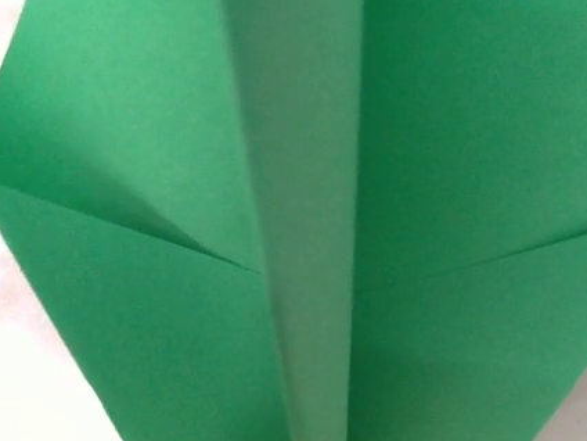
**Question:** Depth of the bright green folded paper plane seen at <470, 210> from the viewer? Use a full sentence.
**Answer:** Looking through the camera, the bright green folded paper plane seen at <470, 210> is about 78 millimeters away.

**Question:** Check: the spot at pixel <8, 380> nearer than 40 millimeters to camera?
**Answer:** No.

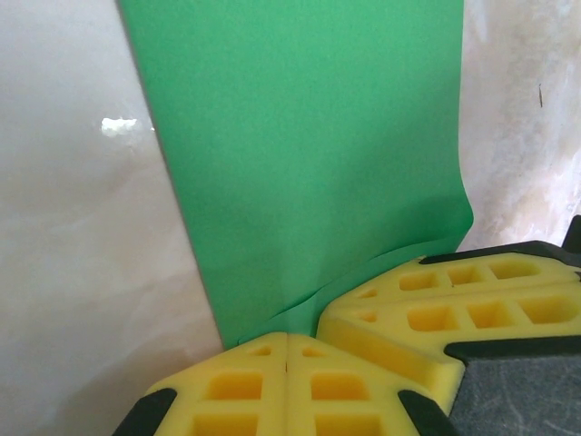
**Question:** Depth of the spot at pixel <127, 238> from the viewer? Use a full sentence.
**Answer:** Looking through the camera, the spot at pixel <127, 238> is about 63 millimeters away.

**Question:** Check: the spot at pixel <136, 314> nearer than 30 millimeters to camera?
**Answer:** No.

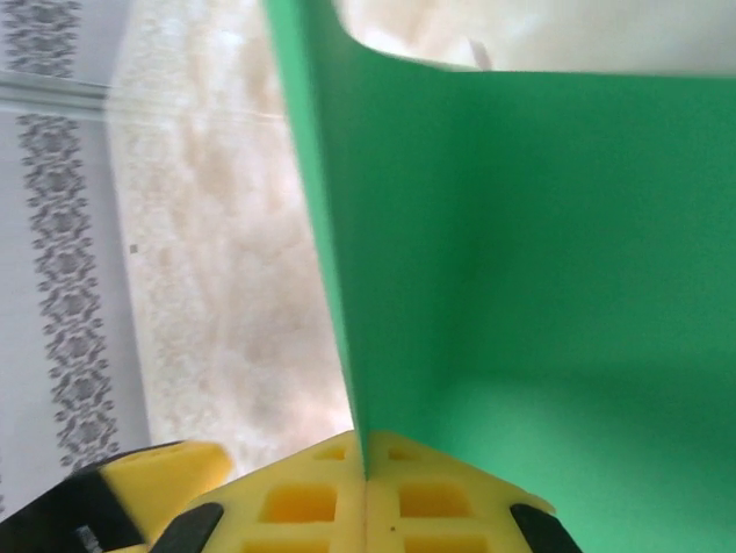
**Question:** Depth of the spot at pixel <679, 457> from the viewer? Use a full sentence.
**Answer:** Looking through the camera, the spot at pixel <679, 457> is about 106 millimeters away.

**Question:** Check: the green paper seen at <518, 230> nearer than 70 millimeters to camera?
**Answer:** No.

